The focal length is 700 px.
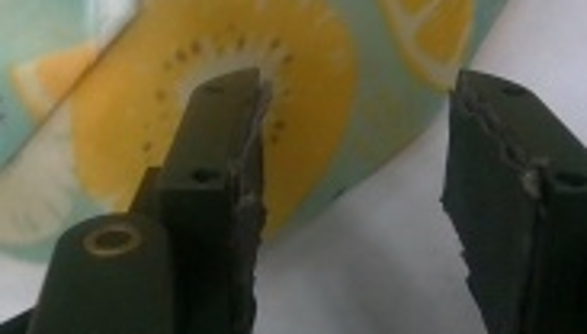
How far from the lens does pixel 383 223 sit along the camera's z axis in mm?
129

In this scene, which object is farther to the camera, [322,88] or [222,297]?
[322,88]

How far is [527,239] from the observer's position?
76mm

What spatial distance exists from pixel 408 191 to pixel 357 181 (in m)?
0.011

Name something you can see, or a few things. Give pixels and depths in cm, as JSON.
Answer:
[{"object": "cloth", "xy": [251, 17], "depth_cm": 10.5}]

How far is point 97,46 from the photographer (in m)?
0.099

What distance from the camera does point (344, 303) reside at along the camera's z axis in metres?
0.123

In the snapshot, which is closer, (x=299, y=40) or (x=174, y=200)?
(x=174, y=200)

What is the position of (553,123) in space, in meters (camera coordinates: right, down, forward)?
(0.032, -0.005, 0.086)

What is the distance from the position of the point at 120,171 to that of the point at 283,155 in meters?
0.026

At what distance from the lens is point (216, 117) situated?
0.286ft

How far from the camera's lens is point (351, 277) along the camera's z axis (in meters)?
0.125

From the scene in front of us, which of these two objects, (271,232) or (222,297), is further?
(271,232)

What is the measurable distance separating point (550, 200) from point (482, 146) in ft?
0.056

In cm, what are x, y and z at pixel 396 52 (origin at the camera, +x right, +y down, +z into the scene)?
(1.8, -2.0, 11.9)

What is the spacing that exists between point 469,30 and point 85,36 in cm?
6.9

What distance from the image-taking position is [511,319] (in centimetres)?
8.0

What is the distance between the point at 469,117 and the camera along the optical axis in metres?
0.092
